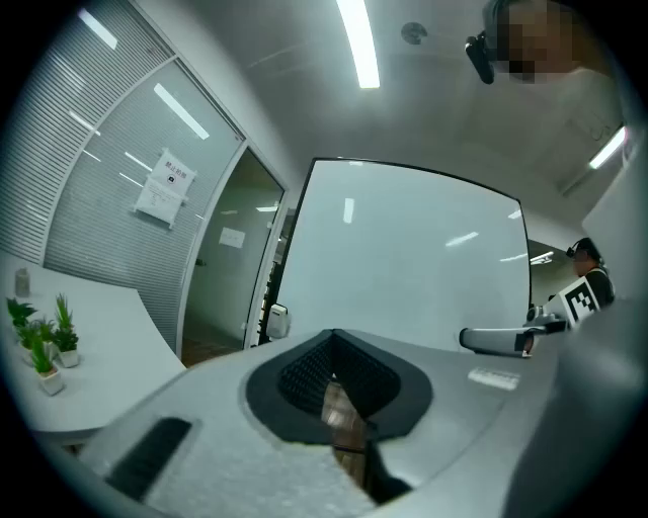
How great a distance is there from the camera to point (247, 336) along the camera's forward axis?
1.782m

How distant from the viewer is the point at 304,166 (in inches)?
85.16

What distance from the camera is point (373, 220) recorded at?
57.2 cm

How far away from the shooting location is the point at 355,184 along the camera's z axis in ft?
2.034

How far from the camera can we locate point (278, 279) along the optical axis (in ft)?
1.929

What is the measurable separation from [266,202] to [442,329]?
211.4 centimetres

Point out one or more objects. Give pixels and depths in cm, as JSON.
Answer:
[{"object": "box", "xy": [277, 322], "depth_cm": 49.0}]

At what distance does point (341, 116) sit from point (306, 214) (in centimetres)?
186.4

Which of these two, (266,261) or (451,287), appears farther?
(266,261)

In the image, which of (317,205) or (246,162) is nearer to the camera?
(317,205)

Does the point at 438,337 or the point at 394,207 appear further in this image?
the point at 394,207

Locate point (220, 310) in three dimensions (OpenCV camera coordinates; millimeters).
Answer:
(-1216, 602, 1501)

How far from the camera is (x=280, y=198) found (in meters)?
2.075

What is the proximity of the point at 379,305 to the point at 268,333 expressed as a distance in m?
0.402

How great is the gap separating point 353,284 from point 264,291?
67.86 inches

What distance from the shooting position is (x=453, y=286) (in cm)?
46.1

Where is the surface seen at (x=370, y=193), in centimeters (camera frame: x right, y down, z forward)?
(18.4, -26.9, 59.8)

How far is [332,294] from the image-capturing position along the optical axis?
543 mm
